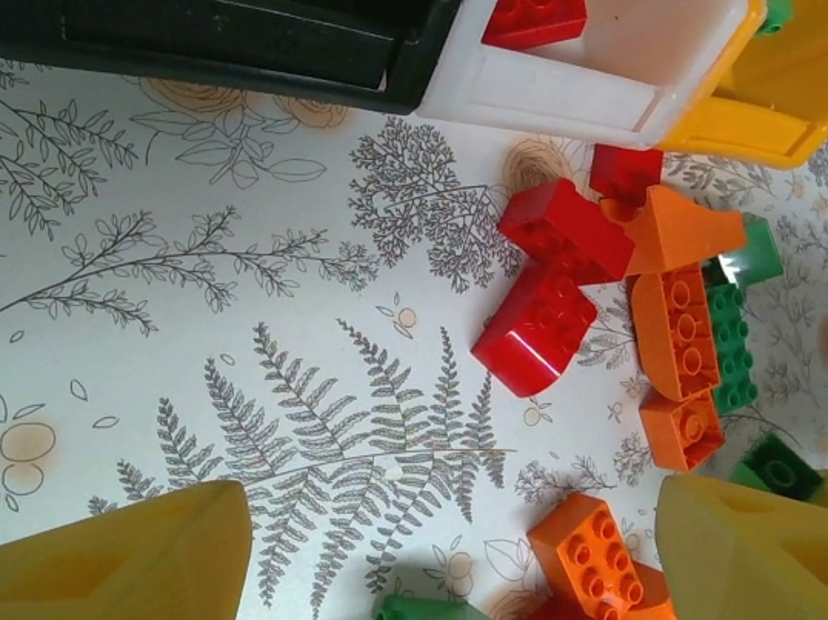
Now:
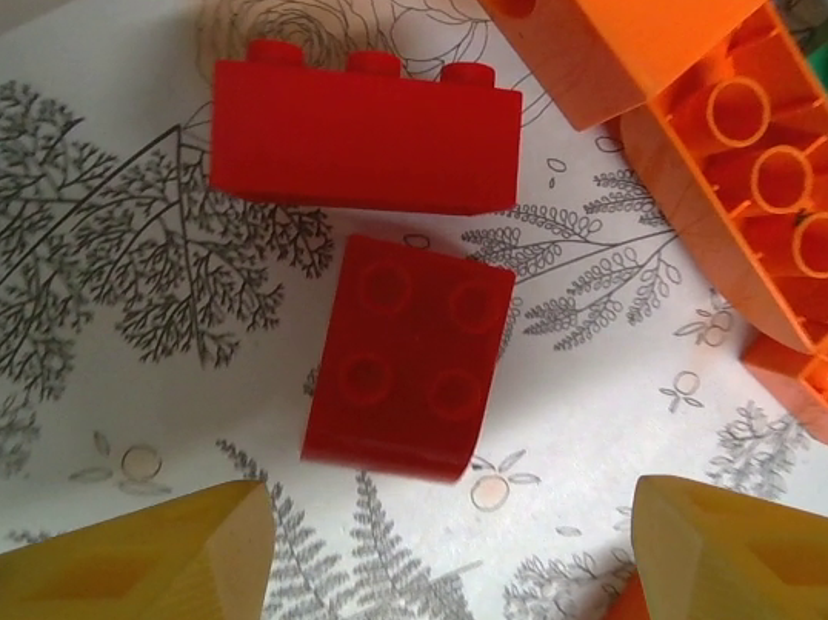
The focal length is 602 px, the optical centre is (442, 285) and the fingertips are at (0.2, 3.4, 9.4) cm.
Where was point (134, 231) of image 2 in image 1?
[453, 216]
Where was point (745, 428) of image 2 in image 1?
[632, 444]
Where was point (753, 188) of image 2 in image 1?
[677, 326]
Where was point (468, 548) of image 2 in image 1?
[513, 440]
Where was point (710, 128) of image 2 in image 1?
[671, 295]
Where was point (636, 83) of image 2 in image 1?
[663, 262]
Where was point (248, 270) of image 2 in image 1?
[485, 258]
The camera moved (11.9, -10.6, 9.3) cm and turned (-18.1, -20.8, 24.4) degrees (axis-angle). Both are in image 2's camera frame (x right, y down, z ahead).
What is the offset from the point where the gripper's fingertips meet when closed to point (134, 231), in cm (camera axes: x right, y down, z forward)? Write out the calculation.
Same point in image 1: (453, 216)
Lens distortion: small
Without the rotation = (453, 216) rotated by (18.1, 20.8, -24.4) degrees = (609, -49)
Shift in x = 609 − 134 = 475 px
Pixels from centre = 609 − 442 = 167 px
Depth = (focal length × move right − pixels from centre × move ahead) / shift = (602 × 11.9 − 167 × 9.3) / 475 = (7163.8 − 1553.1) / 475 = 5610.7 / 475 = 11.8 cm
Right of the camera = (x − centre x) × depth / focal length = (134 − 442) × 11.8 / 602 = -6.0 cm
Down from the camera = (y − centre y) × depth / focal length = (231 − 285) × 11.8 / 602 = -1.1 cm
Offset = (right, down, depth) − fingertips = (-6.0, -1.1, 11.8) − (0.2, 3.4, 9.4) = (-6.2, -4.5, 2.4) cm
Would the fingertips close on that exact spot? no
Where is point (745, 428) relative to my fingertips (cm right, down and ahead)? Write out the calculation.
Same point in image 1: (632, 444)
Lens distortion: small
Without the rotation = (632, 444) rotated by (18.1, 20.8, -24.4) degrees = (928, 102)
Shift in y = 102 − 428 = -326 px
Pixels from centre = 102 − 285 = -183 px
Depth = (focal length × move down − pixels from centre × move ahead) / shift = (602 × (-10.6) − (-183) × 9.3) / (-326) = (-6381.2 − (-1701.9)) / (-326) = -4679.3 / (-326) = 14.4 cm
Right of the camera = (x − centre x) × depth / focal length = (745 − 442) × 14.4 / 602 = 7.2 cm
Down from the camera = (y − centre y) × depth / focal length = (428 − 285) × 14.4 / 602 = 3.4 cm
Offset = (right, down, depth) − fingertips = (7.2, 3.4, 14.4) − (0.2, 3.4, 9.4) = (7.0, 0.0, 5.0) cm
Would the fingertips close on that exact spot? no
